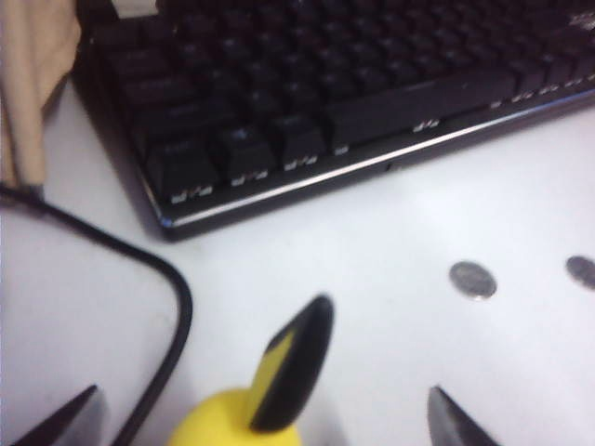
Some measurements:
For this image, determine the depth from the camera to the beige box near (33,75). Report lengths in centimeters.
around 15.2 cm

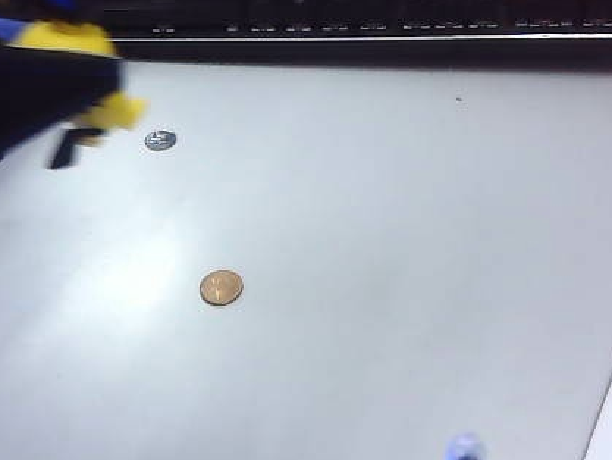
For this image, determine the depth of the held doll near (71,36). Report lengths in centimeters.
around 21.0 cm

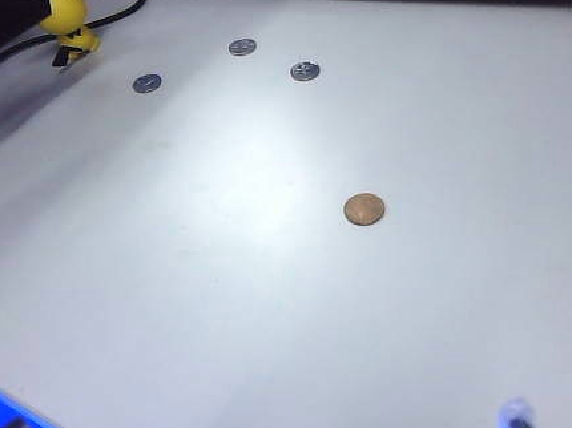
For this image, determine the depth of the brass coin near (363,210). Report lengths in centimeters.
around 29.5 cm

